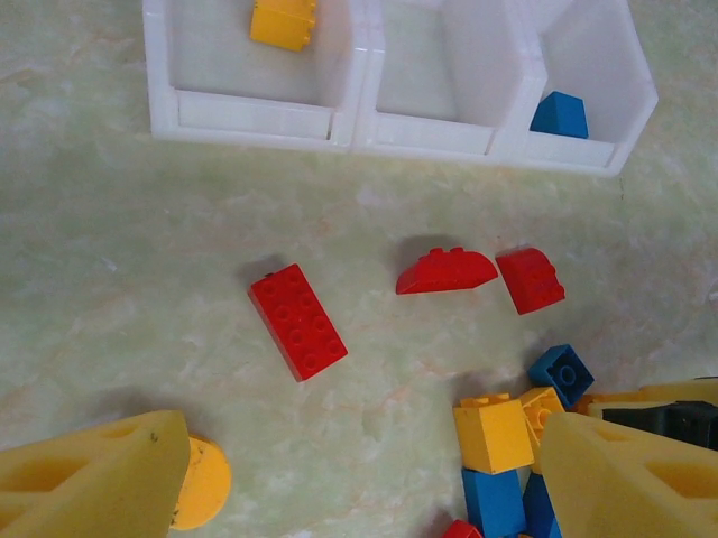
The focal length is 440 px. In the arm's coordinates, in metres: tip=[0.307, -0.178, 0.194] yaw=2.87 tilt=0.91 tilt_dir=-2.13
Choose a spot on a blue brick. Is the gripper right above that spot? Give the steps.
Blue brick: pixel (495, 504)
Spot straight below the gripper: (259, 418)
Gap right in the picture: about 0.146 m
Gap up in the picture: about -0.049 m
Picture right, in the arm's axes = (cos(yaw), sin(yaw)) = (cos(2.87), sin(2.87)) = (-0.963, 0.268)
Picture up, in the arm's axes = (-sin(yaw), cos(yaw)) = (-0.268, -0.963)
Move = gap right * picture right + gap up * picture up = 0.146 * (-0.963, 0.268) + (-0.049) * (-0.268, -0.963) = (-0.127, 0.086) m
Goal = tip + move = (0.307, -0.178) + (-0.127, 0.086) = (0.180, -0.092) m
Distance to move = sqrt((-0.127)^2 + 0.086^2) = 0.153 m
Lined up (within 0.02 m)? 0.153 >= 0.02, so no
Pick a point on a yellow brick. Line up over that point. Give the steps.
Yellow brick: pixel (495, 443)
Spot straight below the gripper: (259, 418)
Gap right in the picture: about 0.137 m
Gap up in the picture: about -0.012 m
Picture right, in the arm's axes = (cos(yaw), sin(yaw)) = (cos(2.87), sin(2.87)) = (-0.963, 0.268)
Picture up, in the arm's axes = (-sin(yaw), cos(yaw)) = (-0.268, -0.963)
Move = gap right * picture right + gap up * picture up = 0.137 * (-0.963, 0.268) + (-0.012) * (-0.268, -0.963) = (-0.129, 0.048) m
Goal = tip + move = (0.307, -0.178) + (-0.129, 0.048) = (0.178, -0.130) m
Distance to move = sqrt((-0.129)^2 + 0.048^2) = 0.138 m
Already lined up (within 0.02 m)? 0.138 >= 0.02, so no
